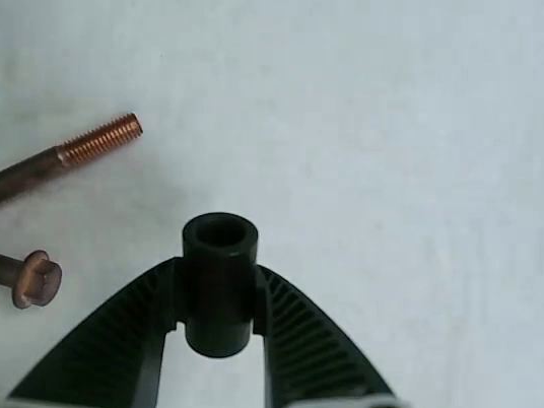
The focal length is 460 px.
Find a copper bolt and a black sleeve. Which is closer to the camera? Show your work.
Copper bolt: at (42, 165), depth ~ 15.9 cm
Black sleeve: at (221, 256), depth ~ 11.6 cm
Depths: 11.6 < 15.9
Closer to the camera: black sleeve
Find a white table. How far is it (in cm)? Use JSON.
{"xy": [387, 121], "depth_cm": 17.1}
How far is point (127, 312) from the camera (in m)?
0.107
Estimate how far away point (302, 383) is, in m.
0.086
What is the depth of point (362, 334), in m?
0.170
